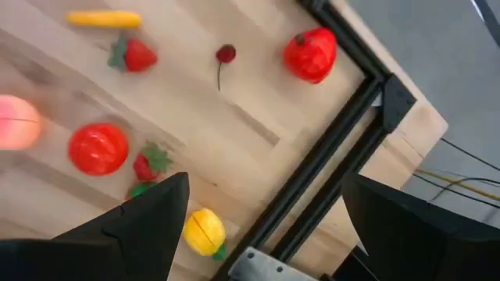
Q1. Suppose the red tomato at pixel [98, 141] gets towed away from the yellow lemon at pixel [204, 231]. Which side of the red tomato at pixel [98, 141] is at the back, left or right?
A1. Right.

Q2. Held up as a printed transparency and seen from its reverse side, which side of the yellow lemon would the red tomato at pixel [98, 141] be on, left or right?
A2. Right.

